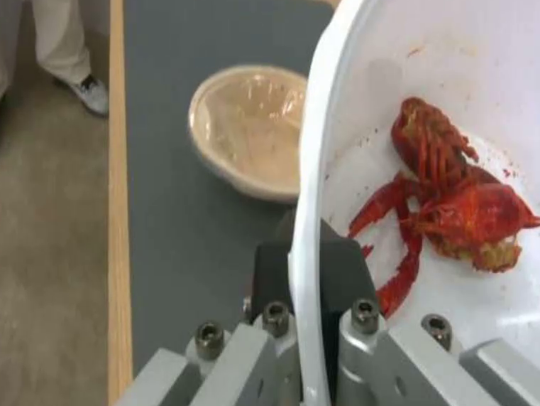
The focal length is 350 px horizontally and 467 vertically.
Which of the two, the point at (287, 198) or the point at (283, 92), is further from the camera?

The point at (283, 92)

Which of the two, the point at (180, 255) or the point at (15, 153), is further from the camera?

The point at (15, 153)

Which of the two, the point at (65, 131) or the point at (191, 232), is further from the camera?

The point at (65, 131)

